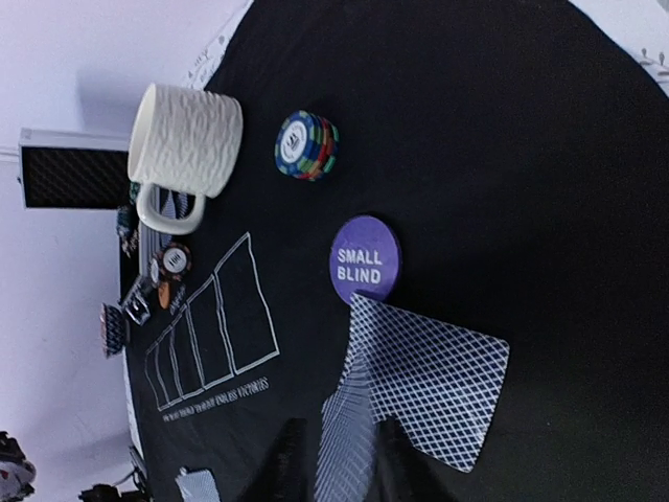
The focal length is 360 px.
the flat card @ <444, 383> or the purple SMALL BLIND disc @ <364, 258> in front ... The flat card
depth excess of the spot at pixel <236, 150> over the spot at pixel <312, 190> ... 7.0cm
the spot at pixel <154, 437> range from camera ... 49.7cm
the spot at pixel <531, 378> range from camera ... 11.4cm
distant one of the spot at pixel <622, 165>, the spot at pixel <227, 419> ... The spot at pixel <227, 419>
